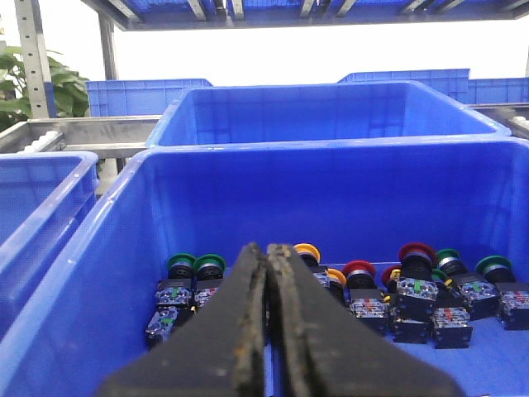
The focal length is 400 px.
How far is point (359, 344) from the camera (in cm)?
6.6
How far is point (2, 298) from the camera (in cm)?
26.3
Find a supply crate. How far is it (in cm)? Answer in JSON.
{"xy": [232, 115], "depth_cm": 75.0}
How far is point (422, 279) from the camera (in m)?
0.397
